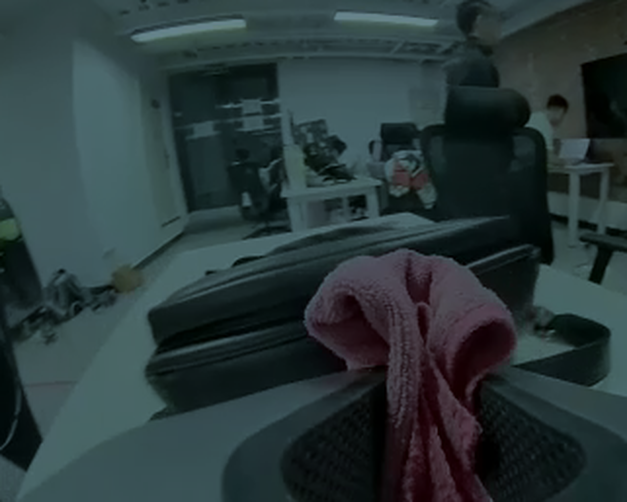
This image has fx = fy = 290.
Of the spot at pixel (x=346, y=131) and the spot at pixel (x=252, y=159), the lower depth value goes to the spot at pixel (x=252, y=159).
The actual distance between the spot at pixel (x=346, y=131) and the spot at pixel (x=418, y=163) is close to 2.81 metres.
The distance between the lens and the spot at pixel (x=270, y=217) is 3.68 metres.
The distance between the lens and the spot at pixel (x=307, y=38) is 3.61 metres.
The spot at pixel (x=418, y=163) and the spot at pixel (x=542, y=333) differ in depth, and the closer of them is the spot at pixel (x=542, y=333).
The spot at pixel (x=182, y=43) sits 3.48 metres from the camera.
